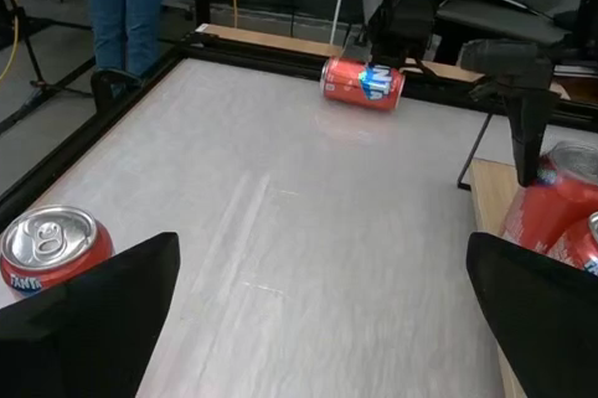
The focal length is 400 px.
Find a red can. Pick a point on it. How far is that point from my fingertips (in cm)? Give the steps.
Where the fingertips would meet: pixel (319, 249), depth ≈ 11.0 cm
Red can: pixel (360, 83), depth ≈ 60.1 cm
Ahead = object depth - fingertip depth = 60.1 - 11.0 = 49.1 cm
Right of the fingertips ≈ 10.6 cm
Down from the fingertips ≈ -16.1 cm
Total distance = √(ahead² + right² + down²) = √(49.1² + 10.6² + (-16.1)²) = 52.7 cm
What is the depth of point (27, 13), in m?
2.90
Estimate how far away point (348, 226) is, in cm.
44.6
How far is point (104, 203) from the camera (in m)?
0.44
